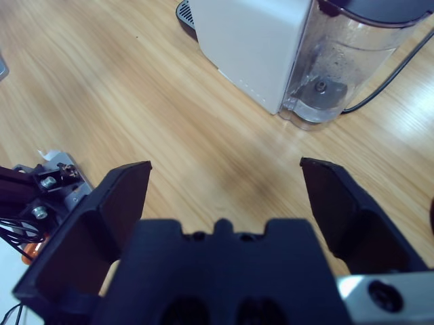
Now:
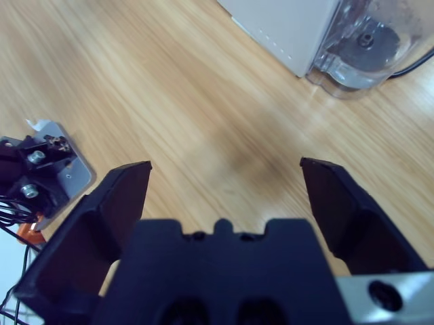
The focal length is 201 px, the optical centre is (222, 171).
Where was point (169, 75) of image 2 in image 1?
[168, 113]
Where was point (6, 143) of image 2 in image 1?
[19, 171]
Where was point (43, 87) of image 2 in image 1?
[55, 122]
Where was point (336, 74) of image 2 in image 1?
[301, 112]
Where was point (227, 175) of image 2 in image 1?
[218, 194]
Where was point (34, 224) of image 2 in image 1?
[39, 244]
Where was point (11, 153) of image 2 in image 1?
[27, 178]
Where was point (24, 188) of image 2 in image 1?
[35, 210]
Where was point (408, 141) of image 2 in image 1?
[363, 161]
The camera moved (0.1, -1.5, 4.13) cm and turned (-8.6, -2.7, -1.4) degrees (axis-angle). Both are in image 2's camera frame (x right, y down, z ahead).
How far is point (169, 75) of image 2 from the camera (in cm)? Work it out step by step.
Same point in image 1: (168, 113)
Lens distortion: small
Corrected for the turn = (168, 113) rotated by (8.6, 2.7, 1.4) degrees = (177, 78)
Shift in x = 177 − 169 = 8 px, too small to triangulate
Depth by eye ≈ 26.5 cm
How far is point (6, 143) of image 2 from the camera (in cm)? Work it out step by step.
Same point in image 1: (19, 171)
Lens distortion: too large to triangulate
Depth by eye ≈ 24.5 cm
